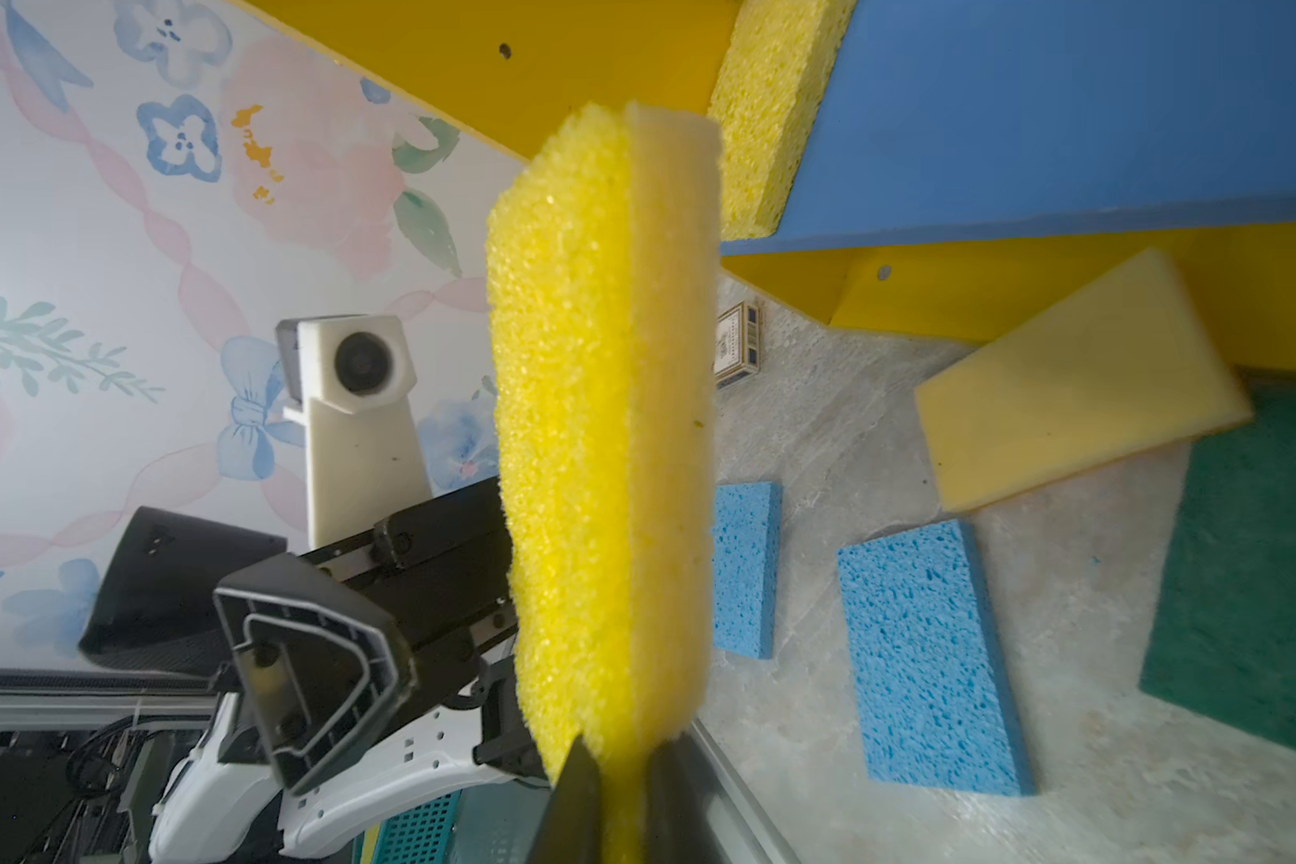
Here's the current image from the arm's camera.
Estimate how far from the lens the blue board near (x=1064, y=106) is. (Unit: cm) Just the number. 15.5
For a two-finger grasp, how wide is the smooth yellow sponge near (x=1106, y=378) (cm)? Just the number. 7.0
